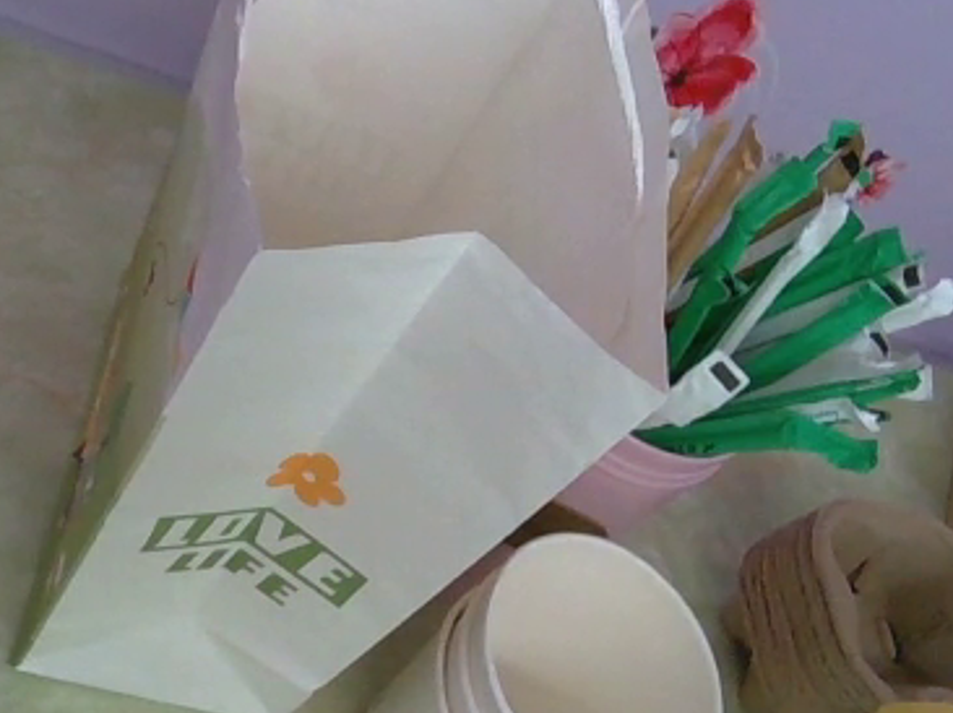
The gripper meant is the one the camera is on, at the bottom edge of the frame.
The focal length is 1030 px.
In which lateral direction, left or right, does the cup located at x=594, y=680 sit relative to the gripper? Right
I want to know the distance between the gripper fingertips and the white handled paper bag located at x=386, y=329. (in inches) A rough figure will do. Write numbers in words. Six inches
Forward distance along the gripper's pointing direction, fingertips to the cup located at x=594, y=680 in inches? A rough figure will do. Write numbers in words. Eight inches
